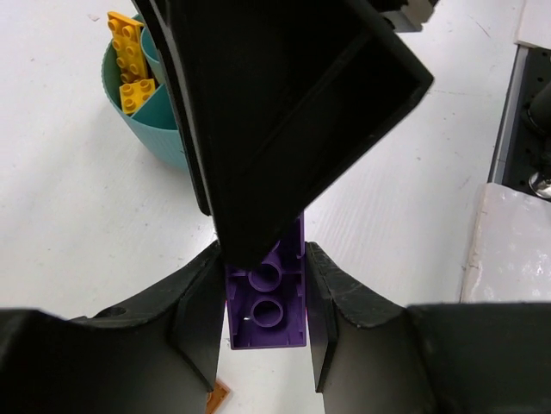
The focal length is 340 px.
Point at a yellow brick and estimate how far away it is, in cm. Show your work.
Pixel: (134, 94)
Opposite edges: (120, 101), (152, 93)
Apparent size = sqrt((152 - 120)^2 + (101 - 93)^2) = 33 px
Real size: about 2.8 cm
Distance = focal length * real size / apparent size = 340 * 2.8 / 33 = 28.8 cm
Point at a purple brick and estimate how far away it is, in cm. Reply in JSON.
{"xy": [267, 301], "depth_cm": 14.4}
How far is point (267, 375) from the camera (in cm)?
29.1
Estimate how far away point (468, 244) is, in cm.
33.0
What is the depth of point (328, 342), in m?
0.073
